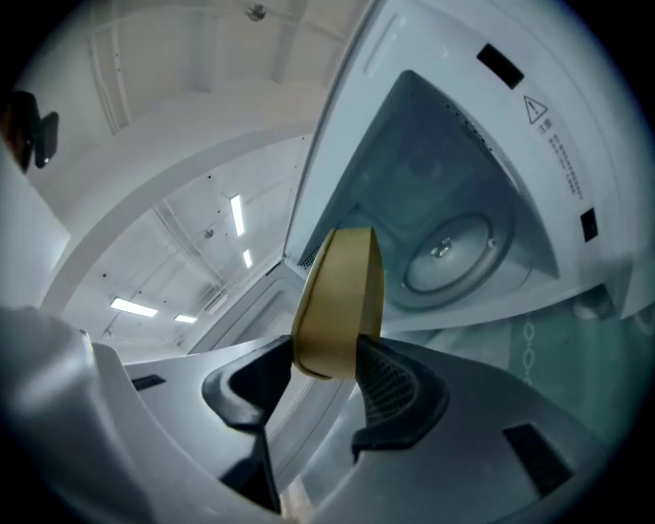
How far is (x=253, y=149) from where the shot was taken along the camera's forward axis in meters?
1.32

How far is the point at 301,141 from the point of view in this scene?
408.5cm

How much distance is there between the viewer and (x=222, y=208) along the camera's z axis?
341.7 cm

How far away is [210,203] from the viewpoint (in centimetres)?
294.9

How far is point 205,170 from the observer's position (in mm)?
1023

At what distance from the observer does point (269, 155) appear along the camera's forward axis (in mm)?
3487

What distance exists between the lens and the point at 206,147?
2.944 feet
